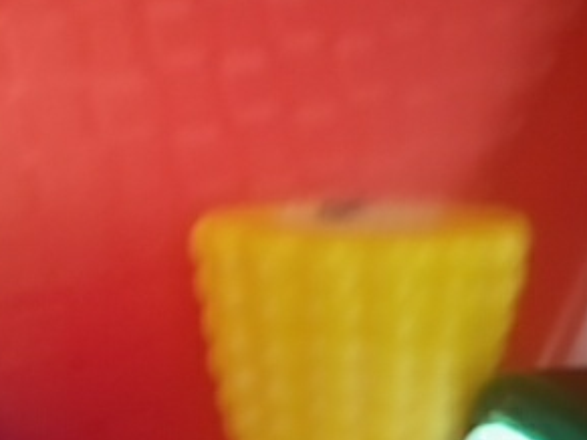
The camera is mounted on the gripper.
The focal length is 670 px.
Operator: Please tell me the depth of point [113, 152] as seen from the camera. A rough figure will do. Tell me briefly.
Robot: In this image, the depth of point [113, 152] is roughly 3 in.
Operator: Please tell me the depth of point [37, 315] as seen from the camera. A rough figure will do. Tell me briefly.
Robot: In this image, the depth of point [37, 315] is roughly 3 in.
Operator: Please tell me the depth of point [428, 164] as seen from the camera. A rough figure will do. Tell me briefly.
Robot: In this image, the depth of point [428, 164] is roughly 4 in.
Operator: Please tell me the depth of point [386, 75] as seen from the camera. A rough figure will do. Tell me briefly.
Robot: In this image, the depth of point [386, 75] is roughly 4 in.
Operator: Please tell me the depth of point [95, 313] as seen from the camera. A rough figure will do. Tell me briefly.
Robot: In this image, the depth of point [95, 313] is roughly 3 in.
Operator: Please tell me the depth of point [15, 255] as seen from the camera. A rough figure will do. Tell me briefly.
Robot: In this image, the depth of point [15, 255] is roughly 3 in.
